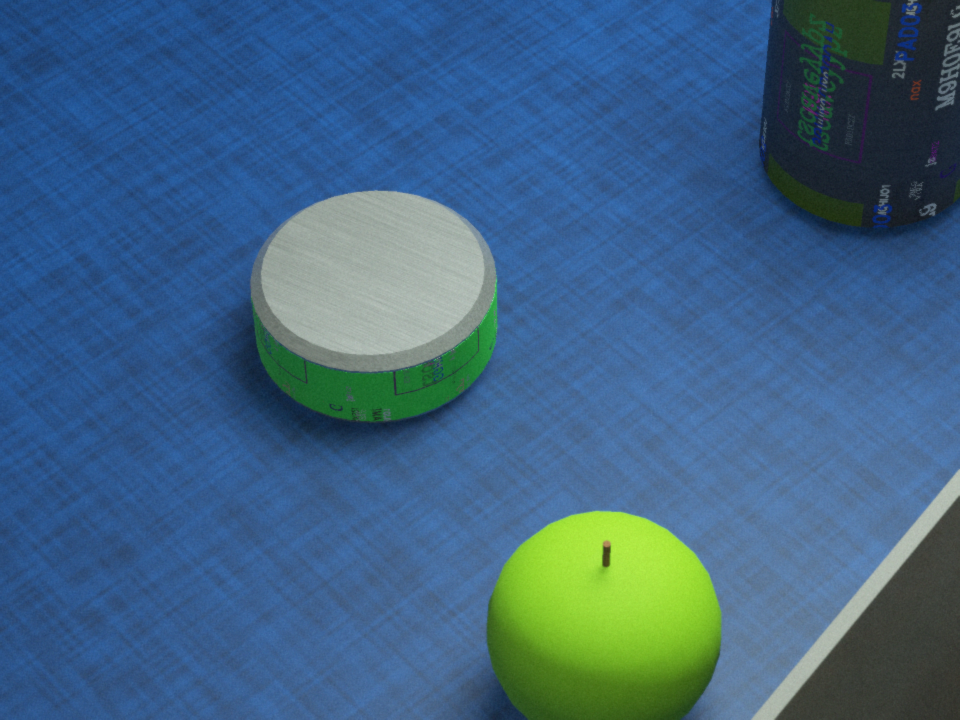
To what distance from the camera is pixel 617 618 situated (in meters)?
0.768

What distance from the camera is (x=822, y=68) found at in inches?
35.50

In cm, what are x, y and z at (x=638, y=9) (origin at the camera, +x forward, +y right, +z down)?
(103.7, 6.3, -13.9)

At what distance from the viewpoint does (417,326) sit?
2.894 ft

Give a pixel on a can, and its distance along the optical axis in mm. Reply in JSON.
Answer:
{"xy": [375, 306], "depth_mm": 888}

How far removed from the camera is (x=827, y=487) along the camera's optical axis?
87.9 cm

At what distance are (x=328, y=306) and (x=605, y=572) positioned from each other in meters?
0.166

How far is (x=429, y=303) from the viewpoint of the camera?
0.889 meters

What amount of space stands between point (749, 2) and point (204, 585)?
34.5 centimetres

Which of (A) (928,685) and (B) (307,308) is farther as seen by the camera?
(B) (307,308)

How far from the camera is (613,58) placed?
1019 millimetres

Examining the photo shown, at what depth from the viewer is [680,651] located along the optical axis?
0.773 m

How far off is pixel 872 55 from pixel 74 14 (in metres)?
0.334

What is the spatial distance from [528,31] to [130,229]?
18.2 cm

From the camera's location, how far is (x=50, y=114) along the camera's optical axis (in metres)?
1.003

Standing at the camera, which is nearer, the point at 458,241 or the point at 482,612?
the point at 482,612

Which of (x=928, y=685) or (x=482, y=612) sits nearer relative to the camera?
(x=928, y=685)

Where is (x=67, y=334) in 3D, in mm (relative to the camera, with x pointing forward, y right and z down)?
(929, -147, -9)
